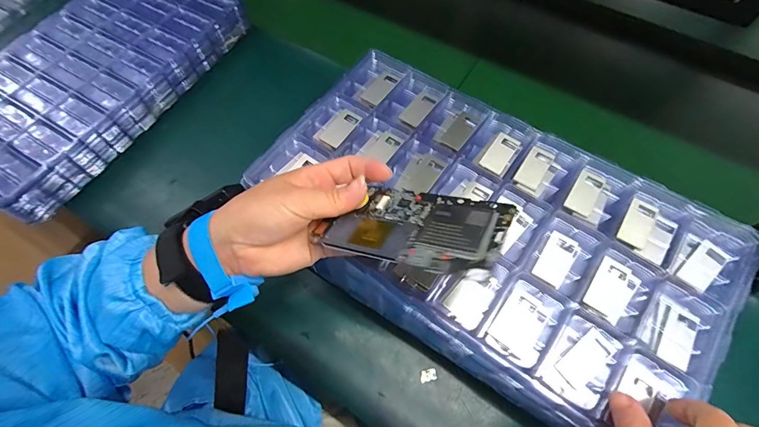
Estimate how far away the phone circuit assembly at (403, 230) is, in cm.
24.8
